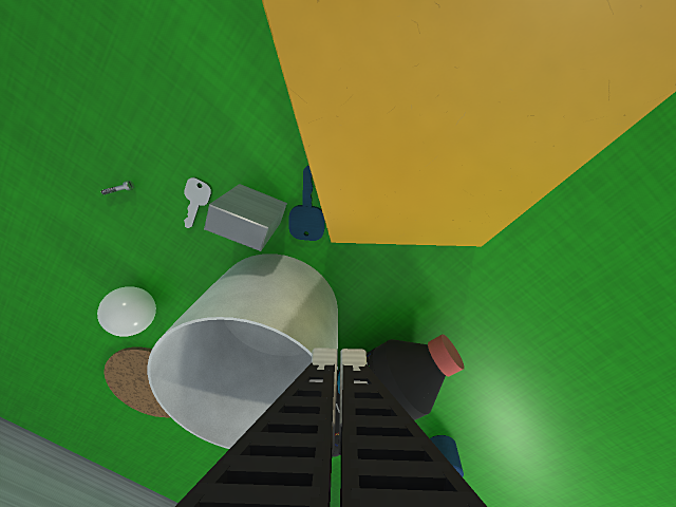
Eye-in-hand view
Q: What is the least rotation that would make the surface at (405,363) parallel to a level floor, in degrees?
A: 67 deg
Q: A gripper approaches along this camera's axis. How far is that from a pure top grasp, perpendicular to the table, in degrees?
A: 26 deg
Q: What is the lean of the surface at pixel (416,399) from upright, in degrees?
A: 55 deg
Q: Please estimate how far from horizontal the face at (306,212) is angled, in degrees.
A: 1 deg
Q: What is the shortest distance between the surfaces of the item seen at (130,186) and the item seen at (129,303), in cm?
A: 8 cm
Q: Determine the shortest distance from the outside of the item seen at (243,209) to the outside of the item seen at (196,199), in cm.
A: 2 cm
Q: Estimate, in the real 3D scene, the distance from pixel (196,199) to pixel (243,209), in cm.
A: 6 cm
